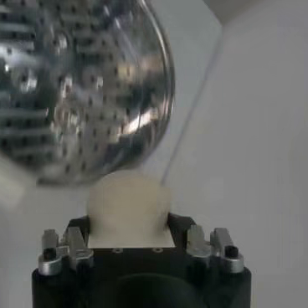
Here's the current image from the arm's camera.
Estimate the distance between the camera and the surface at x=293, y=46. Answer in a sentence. Looking through the camera, the surface at x=293, y=46 is about 63.1 cm away.
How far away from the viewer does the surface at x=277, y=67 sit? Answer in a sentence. In camera coordinates, the surface at x=277, y=67 has a depth of 62.7 cm.
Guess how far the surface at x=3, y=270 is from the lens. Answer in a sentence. Seen from the camera, the surface at x=3, y=270 lies at a depth of 42.7 cm.
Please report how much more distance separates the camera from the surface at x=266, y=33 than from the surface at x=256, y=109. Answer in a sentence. Taking the surface at x=256, y=109 as the reference, the surface at x=266, y=33 is farther away by 12.0 cm.
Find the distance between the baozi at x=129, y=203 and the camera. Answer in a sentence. In this image, the depth of the baozi at x=129, y=203 is roughly 22.9 cm.
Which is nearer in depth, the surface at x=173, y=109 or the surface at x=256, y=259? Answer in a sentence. Out of the surface at x=173, y=109 and the surface at x=256, y=259, closest to the camera is the surface at x=256, y=259.
